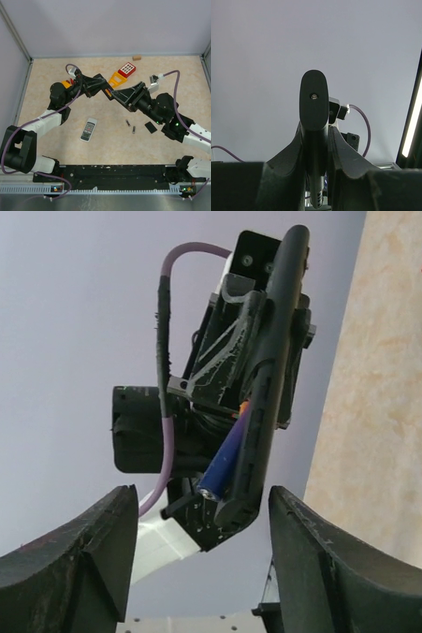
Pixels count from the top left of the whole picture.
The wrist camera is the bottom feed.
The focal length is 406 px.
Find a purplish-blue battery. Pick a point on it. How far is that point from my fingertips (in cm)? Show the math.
Where the fingertips would meet: at (200, 494), depth ~ 14.9 cm
Purplish-blue battery: at (224, 462), depth ~ 14.6 cm
Ahead = object depth - fingertip depth = 14.6 - 14.9 = -0.3 cm
Right of the fingertips ~ 0.8 cm
Down from the fingertips ~ -1.2 cm
Total distance = sqrt(ahead**2 + right**2 + down**2) = sqrt((-0.3)**2 + 0.8**2 + (-1.2)**2) = 1.5 cm
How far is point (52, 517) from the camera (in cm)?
71.0
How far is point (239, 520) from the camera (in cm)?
14.7
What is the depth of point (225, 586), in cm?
80.0
